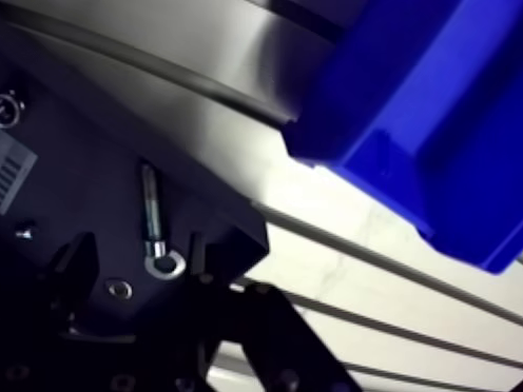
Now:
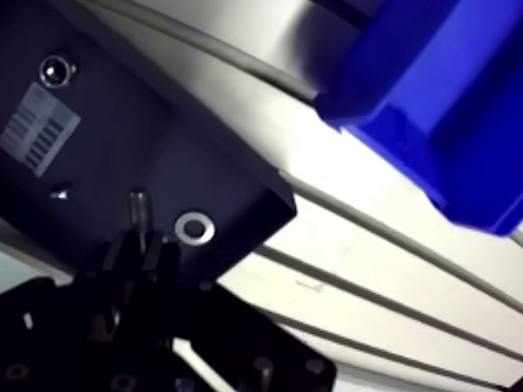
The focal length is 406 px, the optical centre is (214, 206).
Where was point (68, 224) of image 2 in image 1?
[37, 261]
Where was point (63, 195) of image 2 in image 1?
[28, 234]
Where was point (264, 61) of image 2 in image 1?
[229, 86]
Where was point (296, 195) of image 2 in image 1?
[271, 225]
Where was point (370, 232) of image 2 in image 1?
[354, 258]
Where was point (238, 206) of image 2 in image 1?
[210, 240]
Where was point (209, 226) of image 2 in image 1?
[180, 260]
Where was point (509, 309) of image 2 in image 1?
[505, 321]
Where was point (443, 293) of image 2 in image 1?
[434, 312]
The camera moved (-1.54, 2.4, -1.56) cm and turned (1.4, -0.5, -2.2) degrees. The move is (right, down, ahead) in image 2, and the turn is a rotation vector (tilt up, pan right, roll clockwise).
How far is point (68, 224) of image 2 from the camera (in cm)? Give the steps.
Same point in image 1: (37, 261)
Lens distortion: too large to triangulate
Depth by eye ≈ 24.8 cm
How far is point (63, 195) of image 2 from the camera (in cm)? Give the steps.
Same point in image 1: (28, 234)
Lens distortion: too large to triangulate
Depth by eye ≈ 22.9 cm
